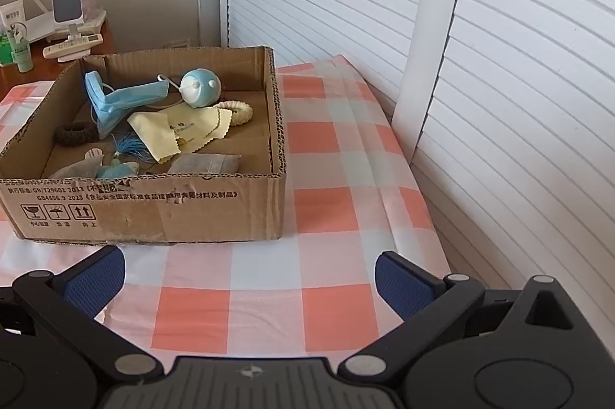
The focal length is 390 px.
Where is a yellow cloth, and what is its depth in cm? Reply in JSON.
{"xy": [180, 129], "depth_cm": 42.5}
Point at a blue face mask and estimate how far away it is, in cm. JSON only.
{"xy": [118, 106], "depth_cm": 40.0}
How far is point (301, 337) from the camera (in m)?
0.262
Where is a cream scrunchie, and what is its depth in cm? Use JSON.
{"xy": [239, 112], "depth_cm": 44.8}
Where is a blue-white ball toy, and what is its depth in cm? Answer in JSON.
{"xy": [200, 85], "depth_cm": 43.9}
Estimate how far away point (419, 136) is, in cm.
44.8
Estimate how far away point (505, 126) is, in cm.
32.3
